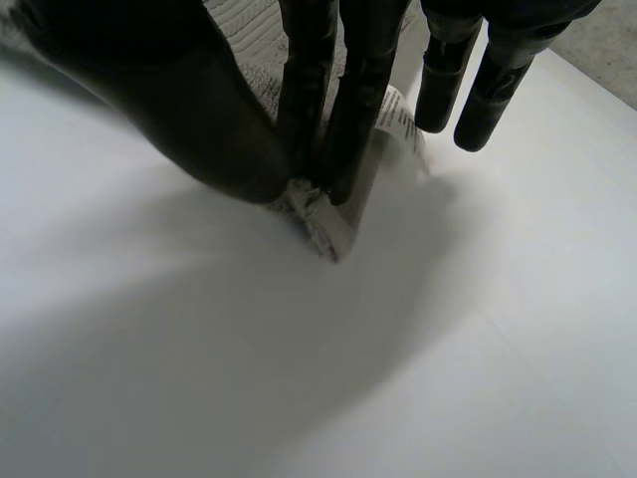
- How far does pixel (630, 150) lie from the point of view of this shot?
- Estimated at 41.5 cm.
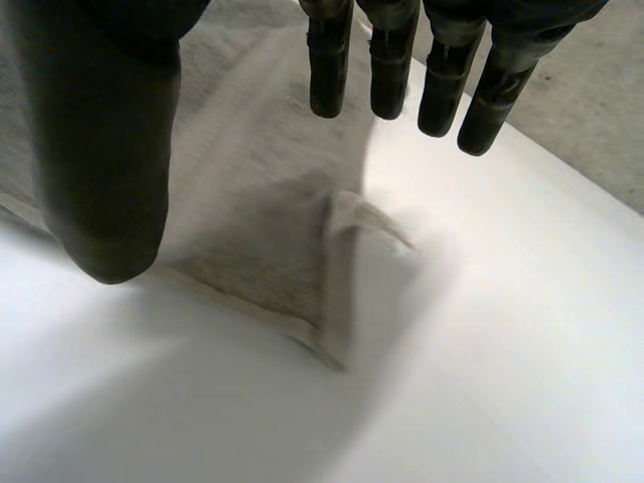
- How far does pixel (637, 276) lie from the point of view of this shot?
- Estimated at 42.4 cm.
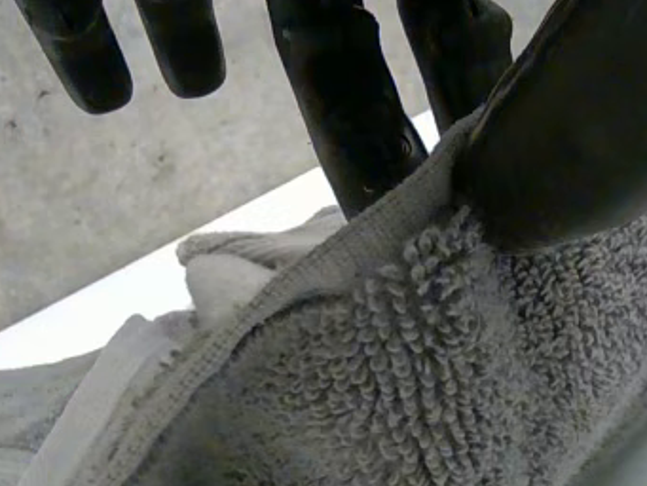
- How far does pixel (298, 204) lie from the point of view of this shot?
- Estimated at 75.7 cm.
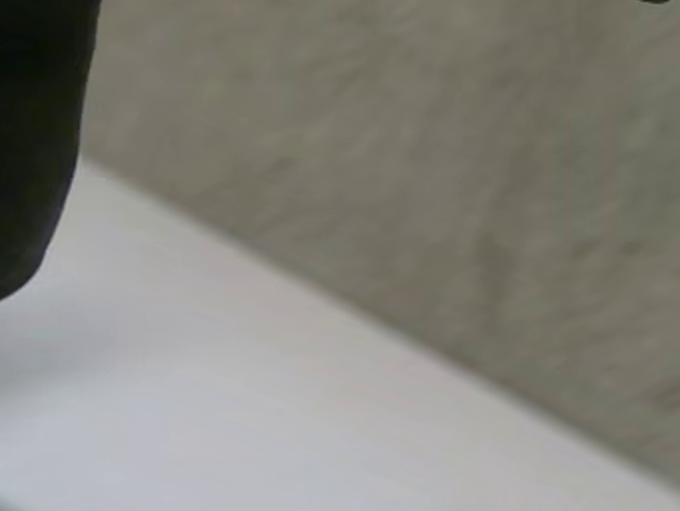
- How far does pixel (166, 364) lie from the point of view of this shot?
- Estimated at 58.2 cm.
